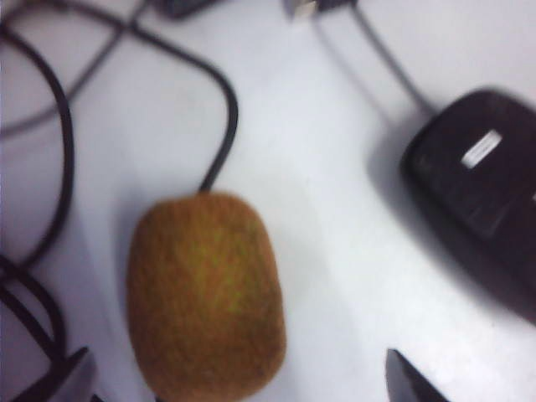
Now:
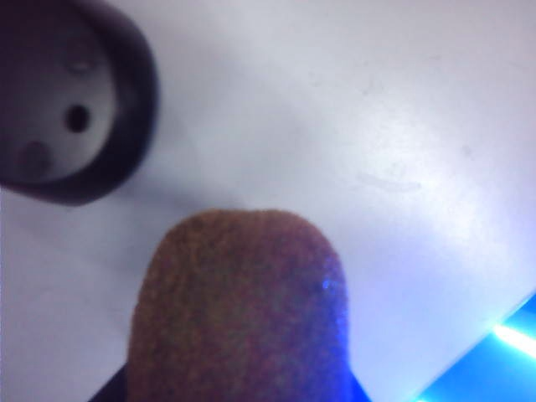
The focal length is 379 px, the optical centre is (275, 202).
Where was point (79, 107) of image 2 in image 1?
out of view
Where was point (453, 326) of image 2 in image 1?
out of view
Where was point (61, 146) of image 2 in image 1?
out of view
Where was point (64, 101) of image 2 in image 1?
out of view
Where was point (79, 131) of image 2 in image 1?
out of view
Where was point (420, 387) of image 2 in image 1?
out of view
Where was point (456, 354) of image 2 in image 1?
out of view
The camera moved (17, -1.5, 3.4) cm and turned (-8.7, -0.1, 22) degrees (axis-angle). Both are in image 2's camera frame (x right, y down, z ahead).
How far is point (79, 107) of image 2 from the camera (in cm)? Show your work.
In image 1: out of view, so can't triangulate
Depth ~ 8.4 cm
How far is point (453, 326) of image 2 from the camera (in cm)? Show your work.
In image 1: out of view, so can't triangulate
Depth ~ 13.2 cm
